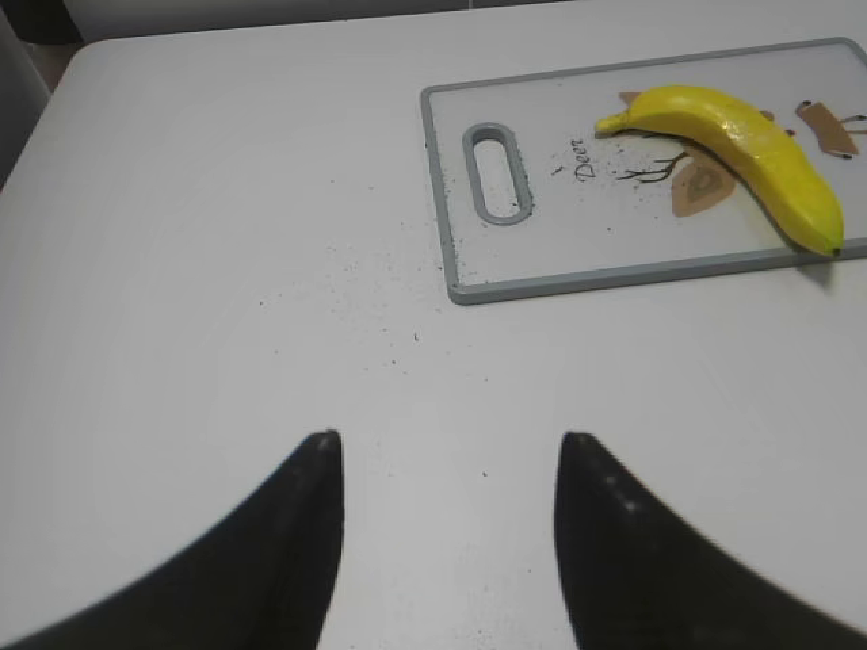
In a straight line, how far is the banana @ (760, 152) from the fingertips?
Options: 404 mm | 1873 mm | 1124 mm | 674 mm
404 mm
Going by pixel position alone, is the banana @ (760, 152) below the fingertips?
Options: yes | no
no
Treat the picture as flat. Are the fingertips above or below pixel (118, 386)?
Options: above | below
below
